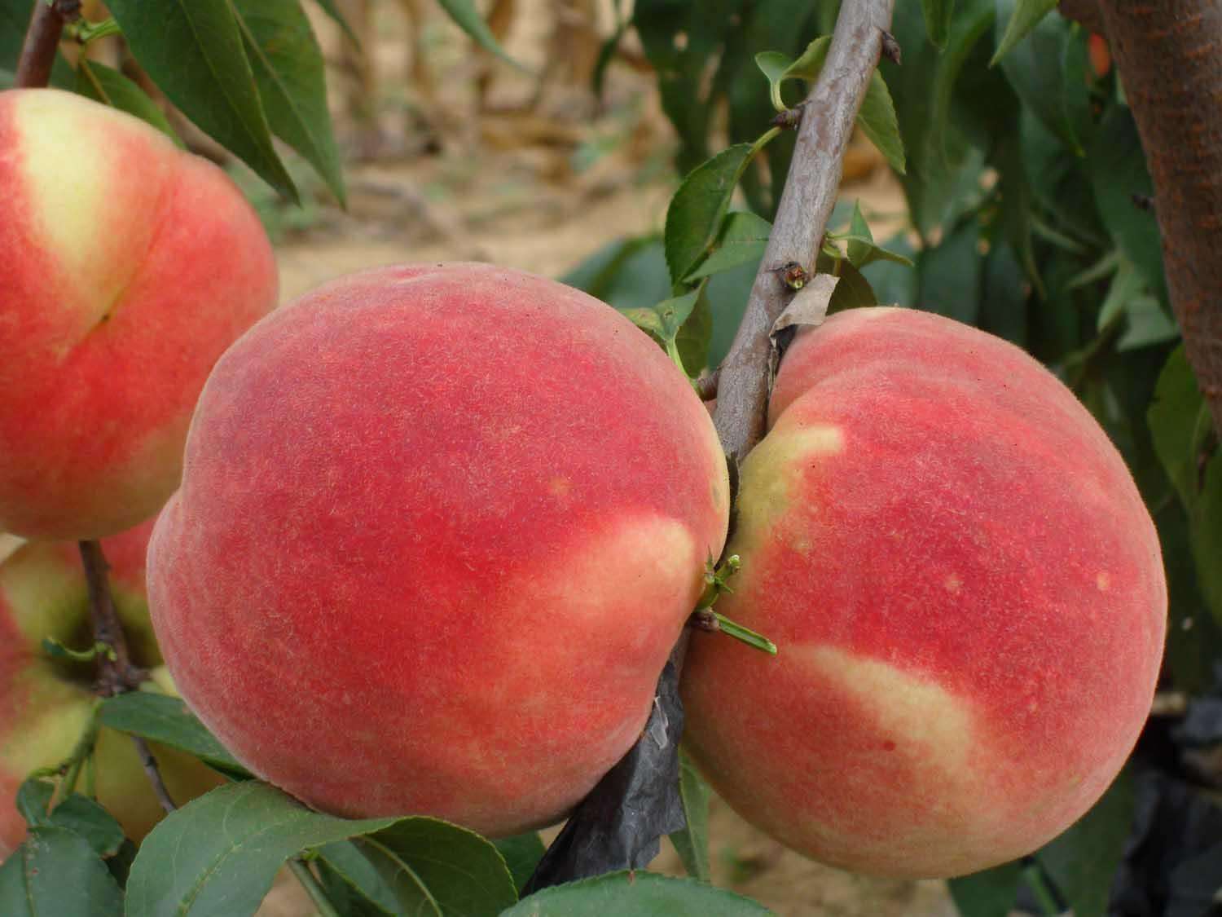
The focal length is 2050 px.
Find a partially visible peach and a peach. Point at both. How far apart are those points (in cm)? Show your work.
Partially visible peach: at (928, 606), depth ≈ 28.8 cm
Peach: at (437, 543), depth ≈ 27.3 cm
Gap across the image ≈ 6.8 cm
Depth gap = 28.8 - 27.3 = 1.5 cm
Straight-line distance = sqrt(gap across the image^2 + depth gap^2) = sqrt(6.8^2 + 1.5^2) = 7.0 cm
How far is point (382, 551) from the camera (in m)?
0.273
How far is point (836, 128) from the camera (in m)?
0.350
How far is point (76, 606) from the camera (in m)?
0.414
